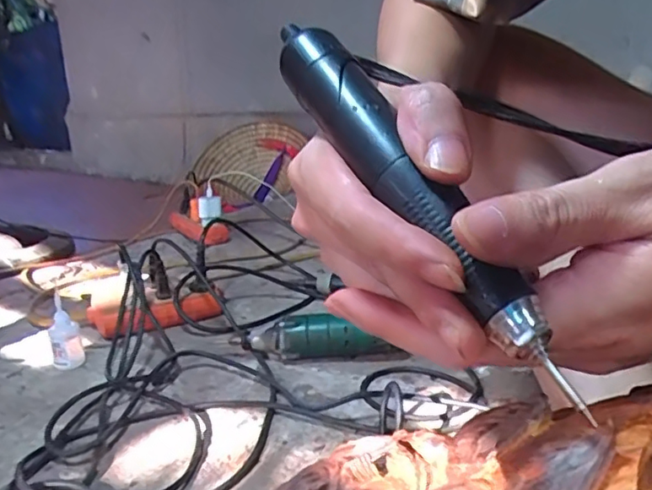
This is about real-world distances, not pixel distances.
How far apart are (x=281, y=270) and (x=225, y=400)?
0.394 metres

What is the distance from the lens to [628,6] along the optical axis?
1331 mm

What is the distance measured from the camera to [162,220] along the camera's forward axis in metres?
1.233

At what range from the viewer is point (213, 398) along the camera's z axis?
0.636 m

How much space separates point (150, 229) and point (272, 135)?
2.717ft

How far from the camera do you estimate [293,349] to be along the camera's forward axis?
68.7 centimetres

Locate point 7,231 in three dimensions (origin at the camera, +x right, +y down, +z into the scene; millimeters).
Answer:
(-753, -33, 1370)

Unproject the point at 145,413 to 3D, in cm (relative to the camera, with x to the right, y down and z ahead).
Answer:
(-19.1, 17.8, 61.5)

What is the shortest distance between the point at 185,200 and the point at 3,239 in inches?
17.20

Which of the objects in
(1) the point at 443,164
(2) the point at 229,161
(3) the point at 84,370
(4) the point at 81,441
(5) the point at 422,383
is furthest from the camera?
(2) the point at 229,161

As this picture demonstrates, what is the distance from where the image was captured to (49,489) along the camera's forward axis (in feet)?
1.629

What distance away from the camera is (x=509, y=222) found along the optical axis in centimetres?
16.4

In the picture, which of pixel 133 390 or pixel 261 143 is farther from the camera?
pixel 261 143

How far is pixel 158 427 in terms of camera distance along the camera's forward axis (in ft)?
1.955

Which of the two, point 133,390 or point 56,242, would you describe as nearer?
point 133,390

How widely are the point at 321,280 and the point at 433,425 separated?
0.348 m

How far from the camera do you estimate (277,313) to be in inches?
33.20

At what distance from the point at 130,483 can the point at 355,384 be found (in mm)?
256

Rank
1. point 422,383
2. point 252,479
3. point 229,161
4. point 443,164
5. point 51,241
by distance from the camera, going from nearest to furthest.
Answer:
point 443,164 < point 252,479 < point 422,383 < point 51,241 < point 229,161

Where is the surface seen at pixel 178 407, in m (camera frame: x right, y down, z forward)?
(-0.159, 0.174, 0.623)

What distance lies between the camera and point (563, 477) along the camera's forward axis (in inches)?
6.06

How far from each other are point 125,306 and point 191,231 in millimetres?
481

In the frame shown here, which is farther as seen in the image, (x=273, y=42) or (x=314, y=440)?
(x=273, y=42)
